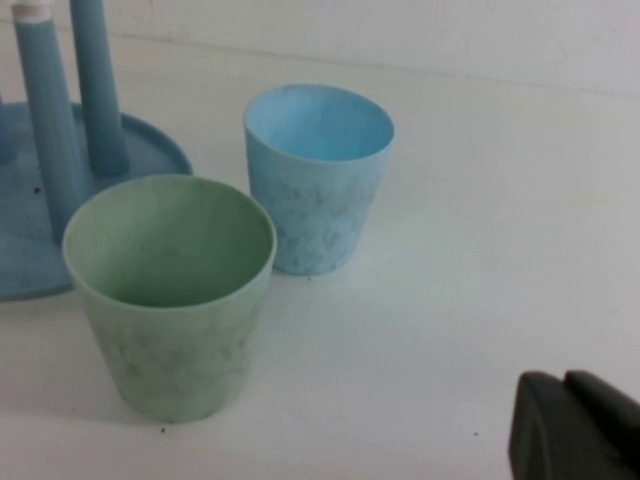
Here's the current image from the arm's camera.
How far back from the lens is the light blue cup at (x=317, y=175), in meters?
around 0.287 m

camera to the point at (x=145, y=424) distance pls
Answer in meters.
around 0.267 m

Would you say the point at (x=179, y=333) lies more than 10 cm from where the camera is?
yes

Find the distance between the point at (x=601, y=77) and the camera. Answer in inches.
around 23.1 in

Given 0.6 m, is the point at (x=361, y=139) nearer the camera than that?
yes

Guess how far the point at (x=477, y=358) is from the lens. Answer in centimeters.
around 31.7 cm

